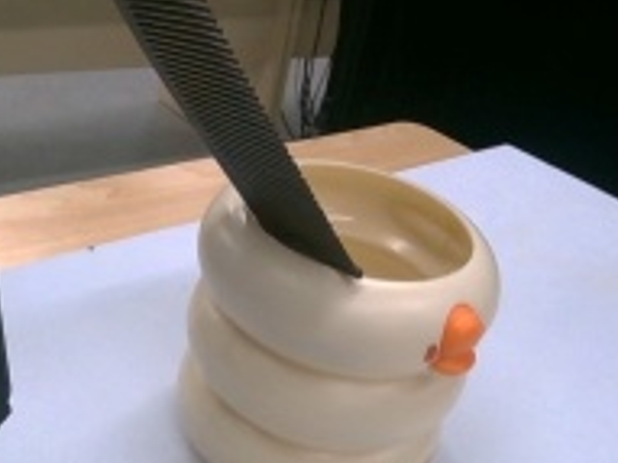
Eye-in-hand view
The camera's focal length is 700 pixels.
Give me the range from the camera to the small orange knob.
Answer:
The depth is 8.2 in.
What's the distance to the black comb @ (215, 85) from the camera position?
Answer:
Approximately 6.9 in.
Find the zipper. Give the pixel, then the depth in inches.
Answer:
I can't see the zipper here.
